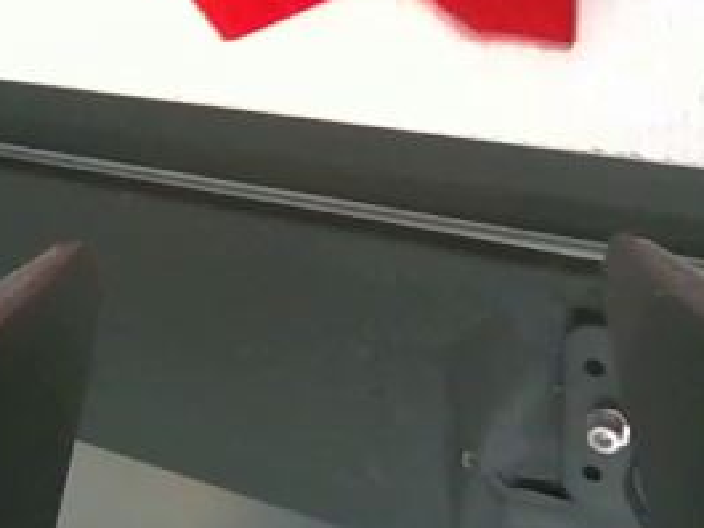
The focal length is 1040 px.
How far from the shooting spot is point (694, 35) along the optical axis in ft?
0.843

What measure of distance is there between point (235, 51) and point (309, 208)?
0.057m

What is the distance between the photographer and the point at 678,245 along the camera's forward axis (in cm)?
29.1

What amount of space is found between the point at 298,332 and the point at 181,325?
0.172 ft

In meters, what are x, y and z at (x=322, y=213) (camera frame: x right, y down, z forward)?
(-0.010, -0.017, 0.342)

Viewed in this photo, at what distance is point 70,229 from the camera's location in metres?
0.401

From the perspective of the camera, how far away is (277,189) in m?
0.346

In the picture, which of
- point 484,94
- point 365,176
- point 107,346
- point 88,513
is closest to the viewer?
point 484,94

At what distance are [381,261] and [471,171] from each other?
46 millimetres

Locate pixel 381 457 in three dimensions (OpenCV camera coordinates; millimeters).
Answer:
(10, 68, 379)

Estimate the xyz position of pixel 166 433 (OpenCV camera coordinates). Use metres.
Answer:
(-0.076, 0.068, 0.432)

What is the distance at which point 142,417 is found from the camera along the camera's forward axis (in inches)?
17.12

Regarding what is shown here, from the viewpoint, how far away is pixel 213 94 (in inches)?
13.32

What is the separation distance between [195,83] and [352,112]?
0.059m

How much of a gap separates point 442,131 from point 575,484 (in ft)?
0.401

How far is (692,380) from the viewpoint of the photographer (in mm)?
114

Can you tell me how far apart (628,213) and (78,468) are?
291mm

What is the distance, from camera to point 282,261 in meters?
0.356

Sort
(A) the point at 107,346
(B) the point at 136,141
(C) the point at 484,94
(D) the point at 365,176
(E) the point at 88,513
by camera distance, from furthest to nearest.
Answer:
(E) the point at 88,513 > (A) the point at 107,346 > (B) the point at 136,141 > (D) the point at 365,176 > (C) the point at 484,94

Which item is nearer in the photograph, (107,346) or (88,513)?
(107,346)

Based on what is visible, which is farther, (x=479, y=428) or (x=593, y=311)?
(x=479, y=428)

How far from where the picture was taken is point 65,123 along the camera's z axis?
14.92 inches

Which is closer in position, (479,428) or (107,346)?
(479,428)
